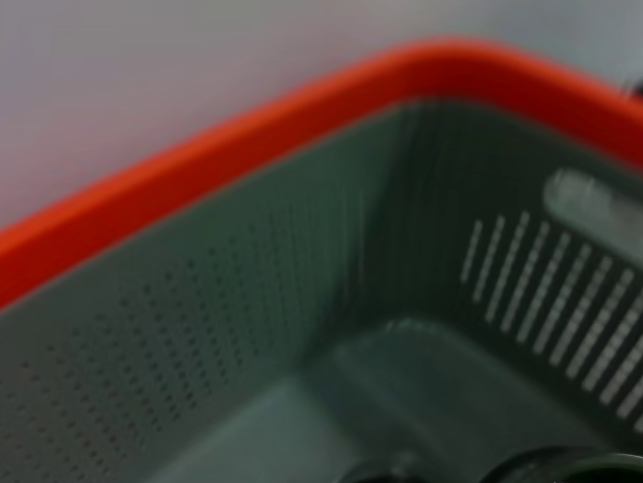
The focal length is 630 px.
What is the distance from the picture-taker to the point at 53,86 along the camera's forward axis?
0.199m

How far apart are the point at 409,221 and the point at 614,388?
130 mm

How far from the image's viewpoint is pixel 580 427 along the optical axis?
345 mm

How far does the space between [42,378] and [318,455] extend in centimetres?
15.6

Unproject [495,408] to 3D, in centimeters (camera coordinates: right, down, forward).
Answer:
(9.7, 9.3, 35.5)

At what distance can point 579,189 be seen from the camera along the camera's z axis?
10.87 inches

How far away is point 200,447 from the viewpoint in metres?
0.346

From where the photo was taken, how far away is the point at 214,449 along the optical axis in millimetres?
345

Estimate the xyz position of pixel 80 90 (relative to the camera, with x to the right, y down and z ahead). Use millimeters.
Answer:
(-78, -49, 205)

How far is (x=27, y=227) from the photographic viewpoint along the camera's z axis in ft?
0.677

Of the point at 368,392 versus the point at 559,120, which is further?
the point at 368,392

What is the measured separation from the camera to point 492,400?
1.175 ft

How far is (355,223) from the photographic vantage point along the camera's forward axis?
0.314 metres

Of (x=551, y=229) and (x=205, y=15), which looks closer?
(x=205, y=15)

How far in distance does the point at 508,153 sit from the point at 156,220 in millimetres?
155

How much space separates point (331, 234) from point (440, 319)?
11.6 centimetres

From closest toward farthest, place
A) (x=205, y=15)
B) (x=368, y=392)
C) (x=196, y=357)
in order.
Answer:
(x=205, y=15), (x=196, y=357), (x=368, y=392)

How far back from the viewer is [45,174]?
8.47 inches

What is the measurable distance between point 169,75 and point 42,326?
0.101 metres

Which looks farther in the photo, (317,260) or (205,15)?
(317,260)

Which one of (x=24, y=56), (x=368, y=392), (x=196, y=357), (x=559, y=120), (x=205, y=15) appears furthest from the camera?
(x=368, y=392)

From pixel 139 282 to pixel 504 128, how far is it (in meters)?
0.166

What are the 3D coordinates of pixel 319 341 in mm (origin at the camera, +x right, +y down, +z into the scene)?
(-1, 59, 370)
